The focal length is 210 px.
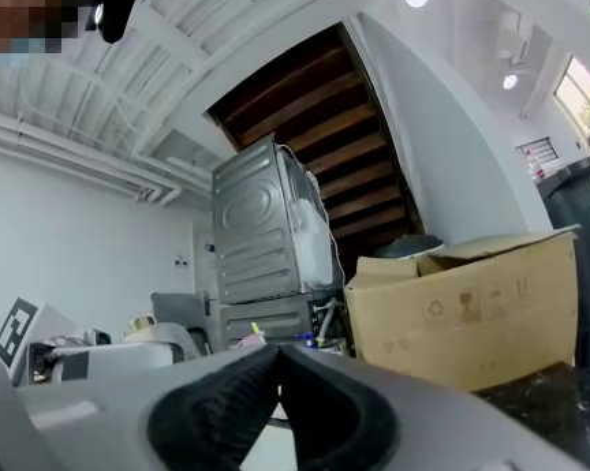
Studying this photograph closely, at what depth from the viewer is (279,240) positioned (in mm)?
896

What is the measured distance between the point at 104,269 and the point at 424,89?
2.82m

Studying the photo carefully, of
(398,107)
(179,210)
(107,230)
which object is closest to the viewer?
(398,107)

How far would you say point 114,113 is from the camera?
53.15 inches

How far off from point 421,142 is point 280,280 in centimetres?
132.2

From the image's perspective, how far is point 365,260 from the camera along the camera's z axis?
0.92m

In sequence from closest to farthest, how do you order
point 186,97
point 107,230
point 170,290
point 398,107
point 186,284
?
point 186,97 < point 398,107 < point 107,230 < point 170,290 < point 186,284

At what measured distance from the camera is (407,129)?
1452mm

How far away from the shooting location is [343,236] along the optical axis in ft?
7.92

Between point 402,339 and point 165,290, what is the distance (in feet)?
7.92

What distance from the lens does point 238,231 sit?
1017 millimetres

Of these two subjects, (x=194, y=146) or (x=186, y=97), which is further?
(x=194, y=146)

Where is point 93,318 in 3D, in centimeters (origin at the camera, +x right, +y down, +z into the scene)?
(-181.6, 74.6, 130.5)

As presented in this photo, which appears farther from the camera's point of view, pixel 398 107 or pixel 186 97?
pixel 398 107

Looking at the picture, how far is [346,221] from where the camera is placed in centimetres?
236.6

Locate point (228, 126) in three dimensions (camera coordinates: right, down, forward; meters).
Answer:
(-0.583, -0.989, 1.690)

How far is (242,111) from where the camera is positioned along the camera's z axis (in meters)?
1.58

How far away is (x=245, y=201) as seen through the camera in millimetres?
1037

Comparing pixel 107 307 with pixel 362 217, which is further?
pixel 362 217

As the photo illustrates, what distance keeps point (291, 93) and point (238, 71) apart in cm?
47.5

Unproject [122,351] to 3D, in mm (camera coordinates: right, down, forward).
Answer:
(-92, 62, 80)

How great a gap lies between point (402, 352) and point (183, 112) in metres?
1.96

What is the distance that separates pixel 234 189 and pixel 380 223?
1.70 meters
